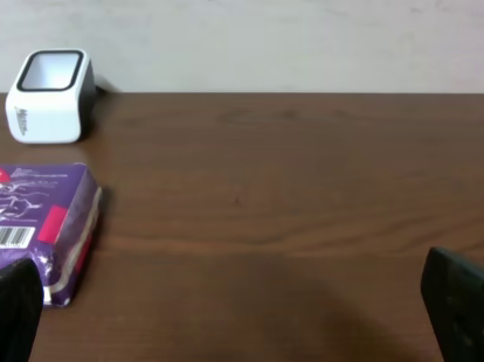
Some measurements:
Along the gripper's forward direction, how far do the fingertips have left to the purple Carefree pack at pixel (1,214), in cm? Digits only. 15.6
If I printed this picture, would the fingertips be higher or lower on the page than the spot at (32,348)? higher
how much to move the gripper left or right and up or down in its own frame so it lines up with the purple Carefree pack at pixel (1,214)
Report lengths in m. left by 0.162, down by 0.084
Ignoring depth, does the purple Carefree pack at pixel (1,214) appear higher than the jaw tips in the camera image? yes
